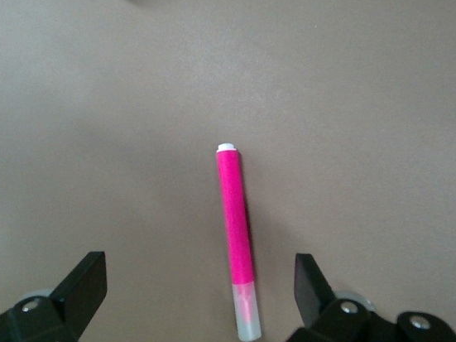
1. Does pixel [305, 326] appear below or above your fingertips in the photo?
below
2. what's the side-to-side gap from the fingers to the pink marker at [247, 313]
28 millimetres to the right
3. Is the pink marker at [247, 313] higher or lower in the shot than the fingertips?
lower
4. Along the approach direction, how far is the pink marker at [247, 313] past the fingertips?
45 millimetres
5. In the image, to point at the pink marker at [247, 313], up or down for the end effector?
down
